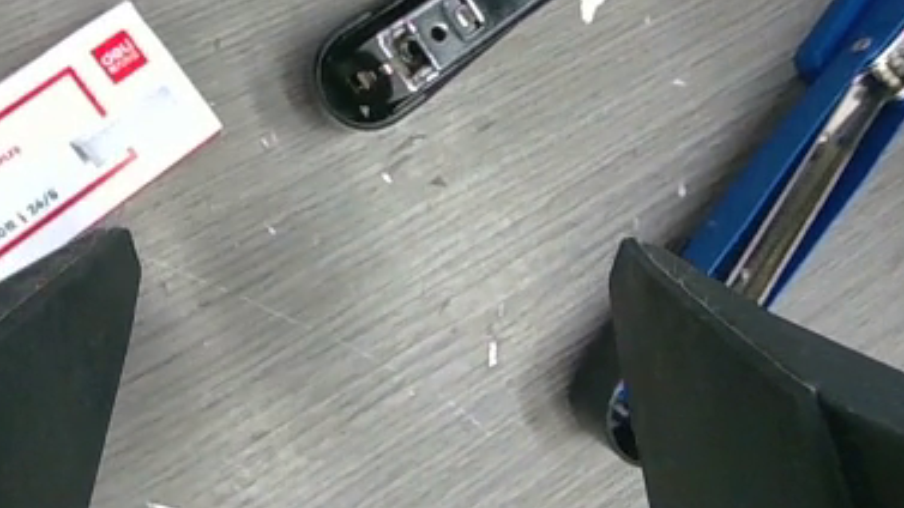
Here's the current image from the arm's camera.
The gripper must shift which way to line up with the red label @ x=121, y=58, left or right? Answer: Easy: left.
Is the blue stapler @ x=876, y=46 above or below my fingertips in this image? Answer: The blue stapler @ x=876, y=46 appears above the fingertips in the image.
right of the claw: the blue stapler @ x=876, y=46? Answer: yes
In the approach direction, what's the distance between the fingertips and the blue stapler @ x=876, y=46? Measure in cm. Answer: 12.0 cm ahead.
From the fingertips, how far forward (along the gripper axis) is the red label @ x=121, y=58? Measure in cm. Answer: 7.5 cm in the pointing direction.
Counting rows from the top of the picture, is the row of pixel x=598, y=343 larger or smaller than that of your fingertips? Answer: The row number is larger for pixel x=598, y=343.
